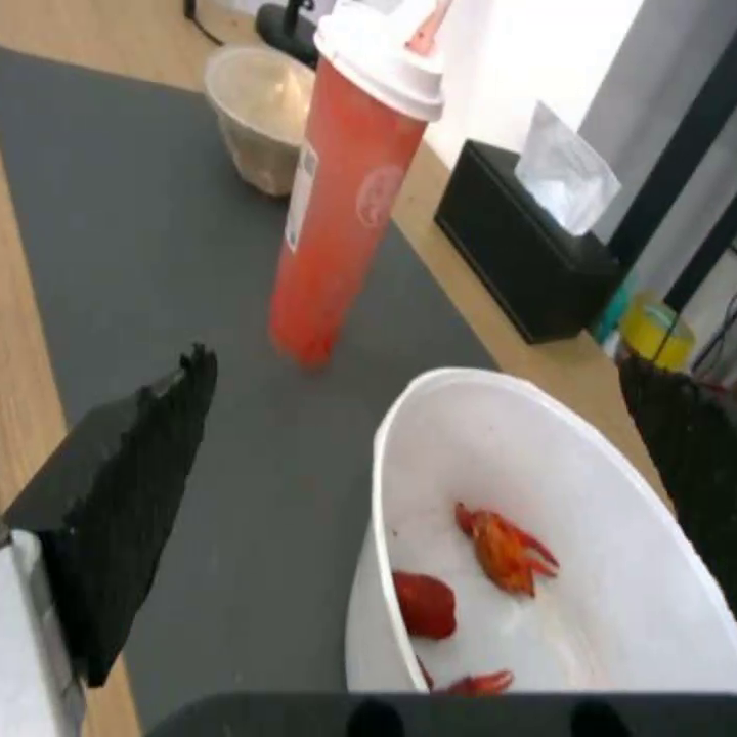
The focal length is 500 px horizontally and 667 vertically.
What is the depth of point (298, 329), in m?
0.38
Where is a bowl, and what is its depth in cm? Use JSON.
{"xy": [256, 88], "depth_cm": 56.0}
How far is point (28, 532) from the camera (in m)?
0.07
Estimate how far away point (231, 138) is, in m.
0.47
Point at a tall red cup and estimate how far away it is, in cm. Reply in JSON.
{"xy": [365, 129], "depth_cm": 30.0}
